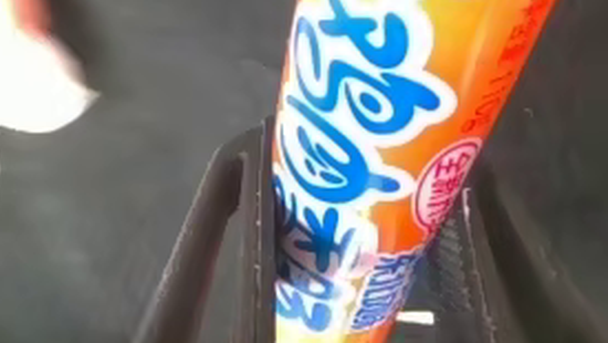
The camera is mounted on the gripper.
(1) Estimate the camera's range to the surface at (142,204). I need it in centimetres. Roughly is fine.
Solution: 24cm
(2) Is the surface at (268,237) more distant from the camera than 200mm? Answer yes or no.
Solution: no
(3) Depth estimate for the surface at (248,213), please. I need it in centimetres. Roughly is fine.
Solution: 11cm
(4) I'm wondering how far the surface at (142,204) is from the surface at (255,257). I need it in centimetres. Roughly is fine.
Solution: 15cm
